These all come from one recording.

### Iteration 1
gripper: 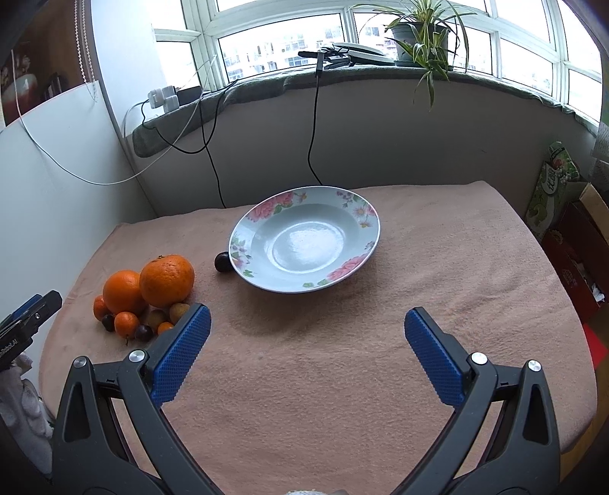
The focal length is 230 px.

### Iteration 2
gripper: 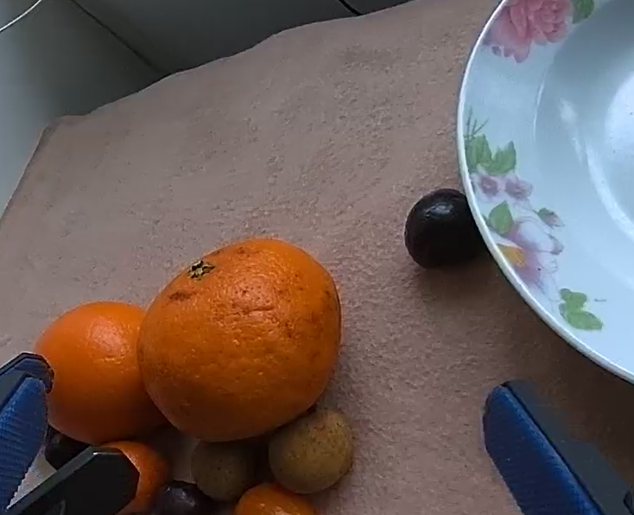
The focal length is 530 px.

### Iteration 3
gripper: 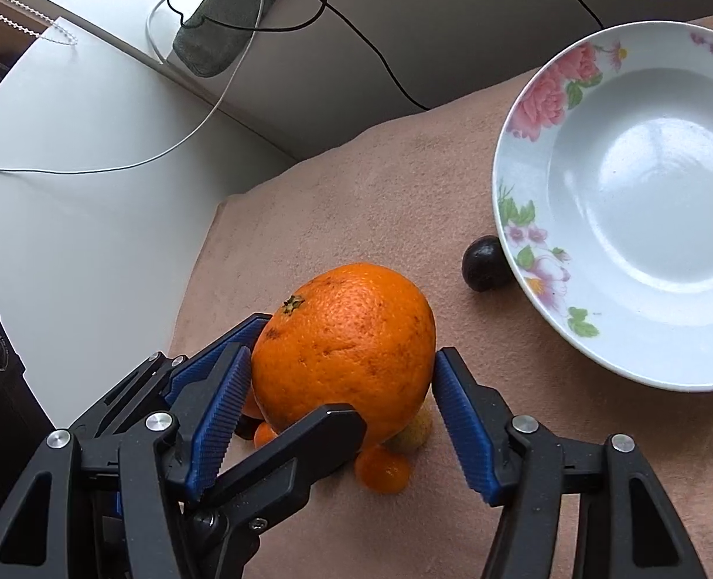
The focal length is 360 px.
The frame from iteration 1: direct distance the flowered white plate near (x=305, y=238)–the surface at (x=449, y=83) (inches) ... 17.4
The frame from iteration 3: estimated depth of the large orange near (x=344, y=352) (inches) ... 3.8

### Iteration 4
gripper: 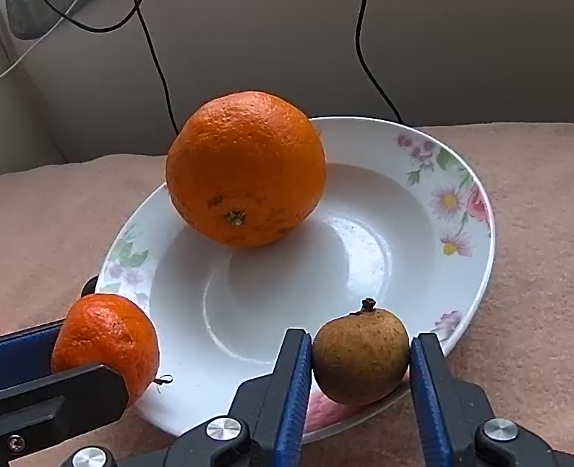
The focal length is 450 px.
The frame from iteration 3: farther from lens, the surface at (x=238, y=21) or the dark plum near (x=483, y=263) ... surface at (x=238, y=21)
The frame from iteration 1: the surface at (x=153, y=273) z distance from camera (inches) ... 8.5
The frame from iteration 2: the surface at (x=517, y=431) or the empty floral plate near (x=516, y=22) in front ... surface at (x=517, y=431)
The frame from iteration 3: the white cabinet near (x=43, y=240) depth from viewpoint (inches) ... 11.7
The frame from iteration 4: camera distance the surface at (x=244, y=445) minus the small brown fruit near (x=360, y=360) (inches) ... -1.4
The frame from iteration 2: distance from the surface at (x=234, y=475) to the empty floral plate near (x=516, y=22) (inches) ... 7.6
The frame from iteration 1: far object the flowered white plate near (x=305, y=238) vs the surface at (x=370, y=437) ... flowered white plate near (x=305, y=238)
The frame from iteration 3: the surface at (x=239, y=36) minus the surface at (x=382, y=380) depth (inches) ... 9.5
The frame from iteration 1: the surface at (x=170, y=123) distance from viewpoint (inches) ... 16.7
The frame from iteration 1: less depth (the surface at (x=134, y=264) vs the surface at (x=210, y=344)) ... surface at (x=210, y=344)
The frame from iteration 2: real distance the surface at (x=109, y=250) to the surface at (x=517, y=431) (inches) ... 10.7
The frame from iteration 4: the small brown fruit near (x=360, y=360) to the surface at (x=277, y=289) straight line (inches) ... 3.7
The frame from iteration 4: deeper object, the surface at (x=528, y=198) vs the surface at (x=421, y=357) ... surface at (x=528, y=198)
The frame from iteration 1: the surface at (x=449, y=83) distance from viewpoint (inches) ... 13.3
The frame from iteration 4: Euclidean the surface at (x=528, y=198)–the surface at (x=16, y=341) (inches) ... 9.3
